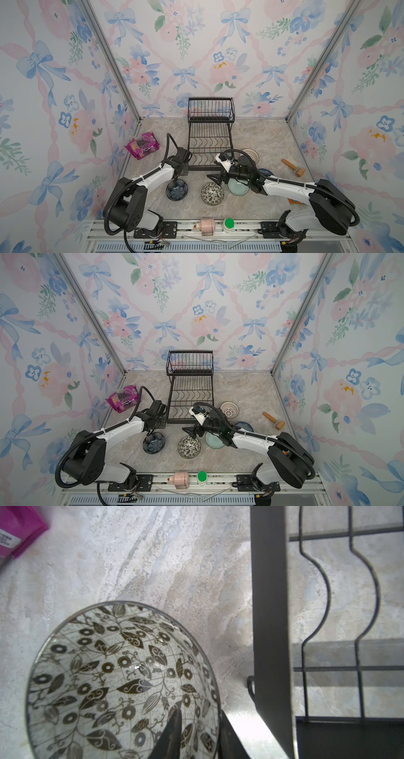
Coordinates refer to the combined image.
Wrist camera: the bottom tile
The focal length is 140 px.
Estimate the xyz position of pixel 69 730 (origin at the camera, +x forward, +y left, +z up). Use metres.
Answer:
(0.098, 0.090, -0.062)

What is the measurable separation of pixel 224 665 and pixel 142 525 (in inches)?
5.89

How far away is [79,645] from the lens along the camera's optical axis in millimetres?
96

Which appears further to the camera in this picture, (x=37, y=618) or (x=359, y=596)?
(x=37, y=618)

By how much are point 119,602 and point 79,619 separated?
0.028 meters

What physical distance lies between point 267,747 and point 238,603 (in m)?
0.122

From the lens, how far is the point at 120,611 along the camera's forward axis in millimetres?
85

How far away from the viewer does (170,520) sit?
13.7cm

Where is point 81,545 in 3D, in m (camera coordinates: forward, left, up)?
(0.146, 0.122, 0.087)

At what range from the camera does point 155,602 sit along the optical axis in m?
0.137

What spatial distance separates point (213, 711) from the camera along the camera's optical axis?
0.078 metres

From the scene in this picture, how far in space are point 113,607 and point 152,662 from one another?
58 millimetres

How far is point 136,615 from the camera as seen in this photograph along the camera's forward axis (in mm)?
87

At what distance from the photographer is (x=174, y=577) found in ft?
0.444

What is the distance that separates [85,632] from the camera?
92 mm

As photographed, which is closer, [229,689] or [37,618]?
[229,689]

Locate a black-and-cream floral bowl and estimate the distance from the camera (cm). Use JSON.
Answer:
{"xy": [109, 677], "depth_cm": 12.0}

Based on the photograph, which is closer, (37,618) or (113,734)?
(113,734)
